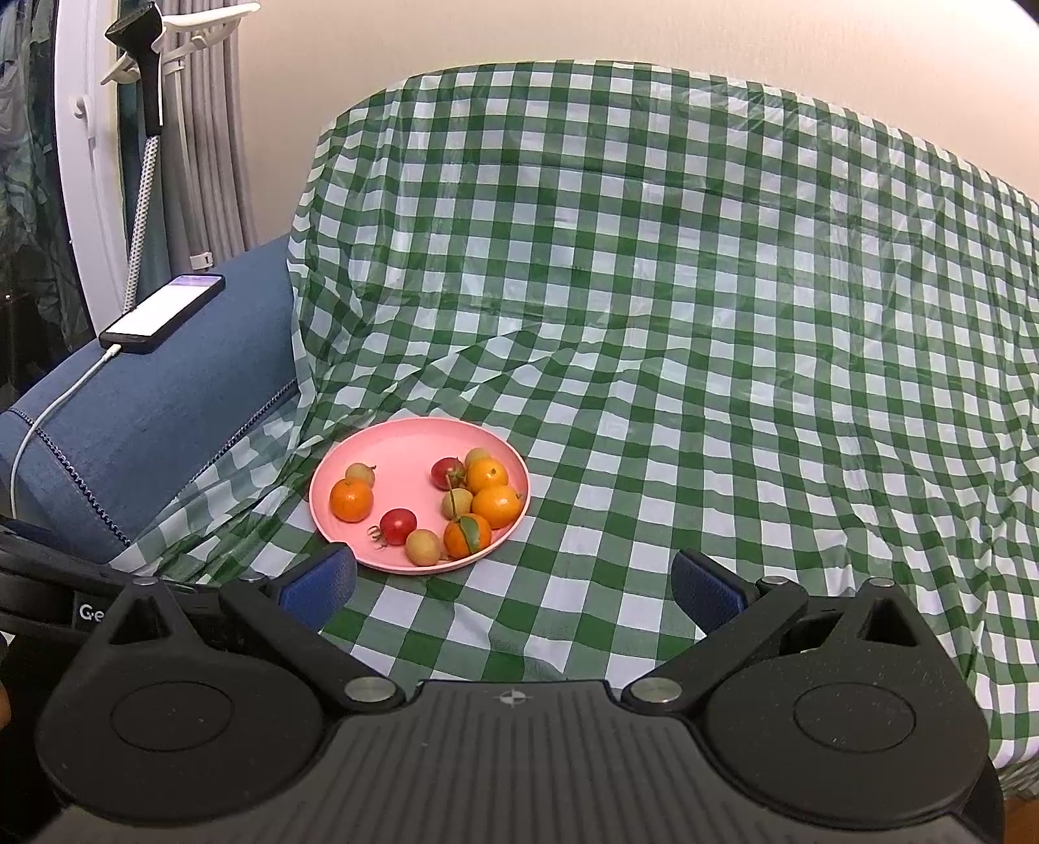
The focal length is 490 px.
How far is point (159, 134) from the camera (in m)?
0.554
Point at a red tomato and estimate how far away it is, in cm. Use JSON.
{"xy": [449, 470], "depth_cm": 44.2}
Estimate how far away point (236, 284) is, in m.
0.486
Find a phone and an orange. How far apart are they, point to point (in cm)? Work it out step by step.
Phone: at (156, 317), depth ≈ 37.9 cm
Orange: at (499, 505), depth ≈ 40.1 cm
Gap across the image ≈ 38.8 cm
Depth gap = 40.1 − 37.9 = 2.2 cm
Distance = √(gap across the image² + depth gap²) = √(38.8² + 2.2²) = 38.9 cm
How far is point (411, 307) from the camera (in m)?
0.686
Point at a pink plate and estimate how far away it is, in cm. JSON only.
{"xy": [402, 449], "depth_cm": 48.9}
